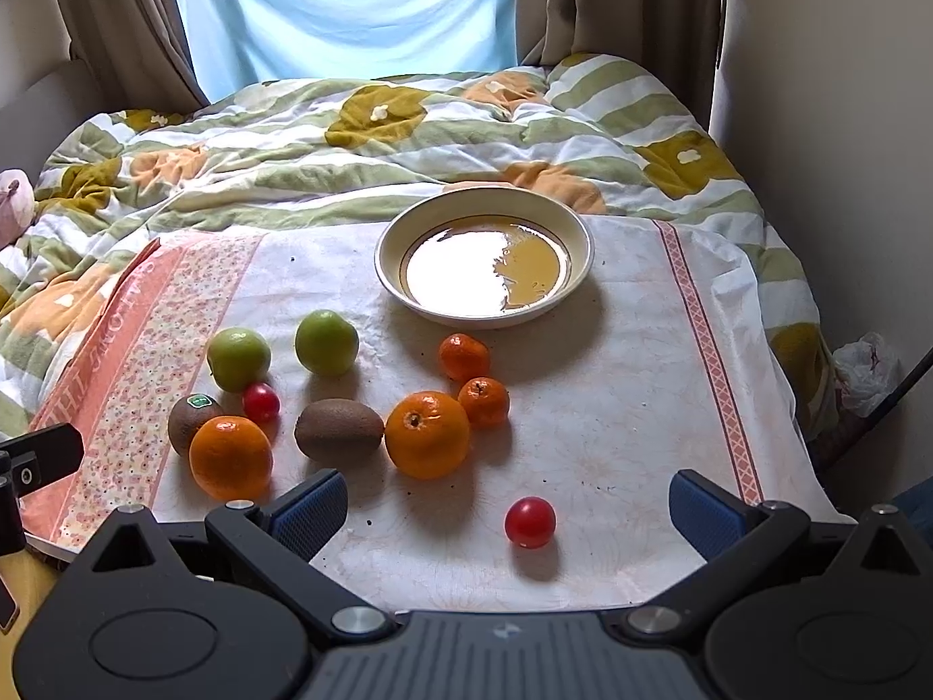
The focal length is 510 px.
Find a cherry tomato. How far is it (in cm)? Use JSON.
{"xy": [529, 522], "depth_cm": 29.6}
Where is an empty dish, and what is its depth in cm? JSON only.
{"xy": [484, 261], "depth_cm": 48.1}
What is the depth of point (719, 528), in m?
0.102
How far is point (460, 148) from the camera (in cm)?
94.7
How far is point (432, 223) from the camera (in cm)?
51.2
